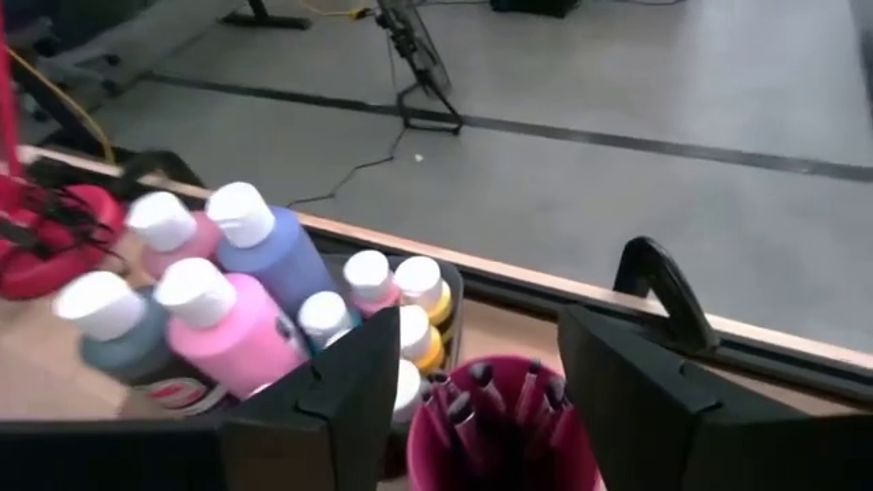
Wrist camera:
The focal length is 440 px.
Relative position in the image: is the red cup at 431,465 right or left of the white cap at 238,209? right
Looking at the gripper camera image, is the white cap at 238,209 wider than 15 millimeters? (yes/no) yes
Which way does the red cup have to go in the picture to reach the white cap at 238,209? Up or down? up
